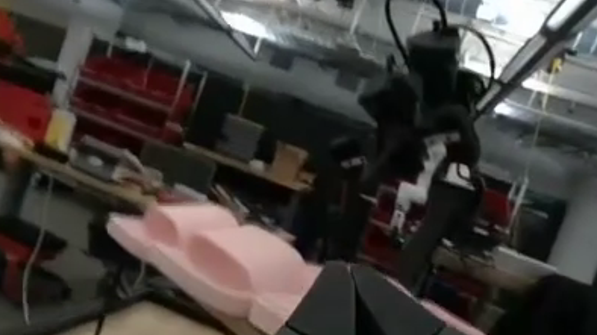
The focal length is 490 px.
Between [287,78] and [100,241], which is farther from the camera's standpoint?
[287,78]

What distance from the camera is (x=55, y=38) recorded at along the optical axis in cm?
486.4

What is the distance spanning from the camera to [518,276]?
7.484ft

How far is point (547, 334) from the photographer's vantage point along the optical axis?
202.1 centimetres

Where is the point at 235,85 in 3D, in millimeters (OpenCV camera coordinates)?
(-662, -853, 5267)

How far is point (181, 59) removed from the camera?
528.1 cm

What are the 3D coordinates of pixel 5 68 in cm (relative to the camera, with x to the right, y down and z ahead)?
(-163.8, -54.6, 279.0)

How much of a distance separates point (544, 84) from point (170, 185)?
3.446 metres

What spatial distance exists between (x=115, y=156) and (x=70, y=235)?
0.989m

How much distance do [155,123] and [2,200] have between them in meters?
2.543

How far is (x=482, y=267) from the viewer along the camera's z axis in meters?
2.406

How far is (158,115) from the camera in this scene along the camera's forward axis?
5252 mm

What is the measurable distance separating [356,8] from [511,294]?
350.2cm

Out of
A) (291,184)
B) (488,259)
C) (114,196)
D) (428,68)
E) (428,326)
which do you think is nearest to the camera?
(428,326)

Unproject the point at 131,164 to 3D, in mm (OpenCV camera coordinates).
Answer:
(-808, -12, 2386)

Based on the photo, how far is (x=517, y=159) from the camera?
182.58 inches

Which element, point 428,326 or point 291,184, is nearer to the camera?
point 428,326

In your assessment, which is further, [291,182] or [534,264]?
[291,182]

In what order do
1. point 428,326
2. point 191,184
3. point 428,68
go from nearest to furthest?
point 428,326, point 428,68, point 191,184

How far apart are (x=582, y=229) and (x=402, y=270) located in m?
4.407

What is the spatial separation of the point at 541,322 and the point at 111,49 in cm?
480.0

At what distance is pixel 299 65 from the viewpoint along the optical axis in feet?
17.234

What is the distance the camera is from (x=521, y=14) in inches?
147.10
